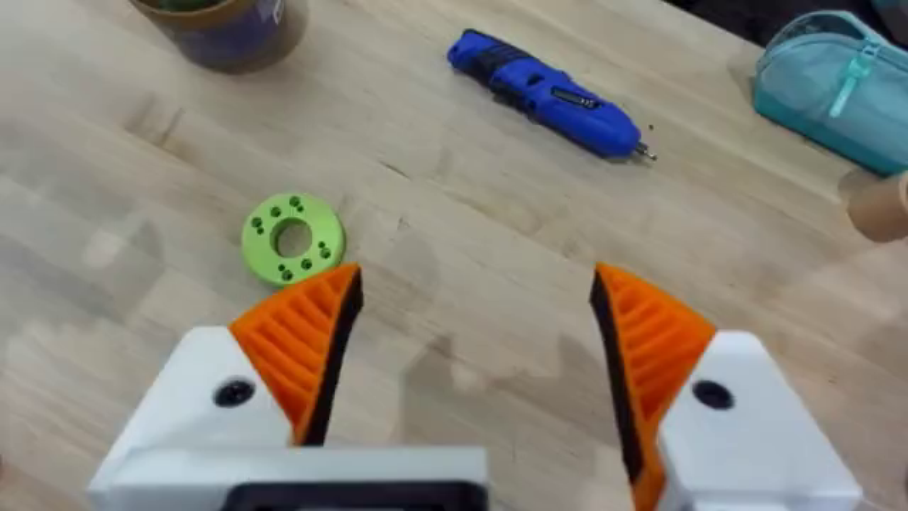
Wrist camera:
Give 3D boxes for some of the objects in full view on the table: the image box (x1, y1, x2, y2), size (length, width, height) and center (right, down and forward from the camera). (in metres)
- green ring: [241, 193, 345, 287], [0.090, 0.083, 0.018], [-0.150, -0.015, 0.487] m
- blue electric screwdriver: [447, 30, 657, 160], [0.218, 0.048, 0.043], [0.095, -0.152, 0.517] m

